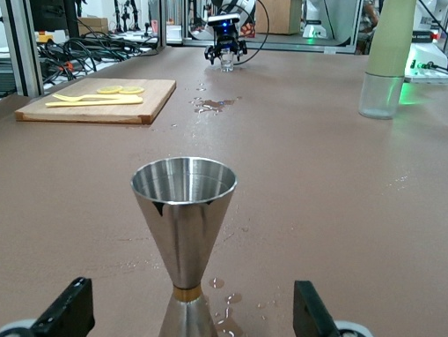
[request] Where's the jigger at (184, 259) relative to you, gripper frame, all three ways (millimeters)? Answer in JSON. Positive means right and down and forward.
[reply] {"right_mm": -4, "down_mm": -17, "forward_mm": -8}
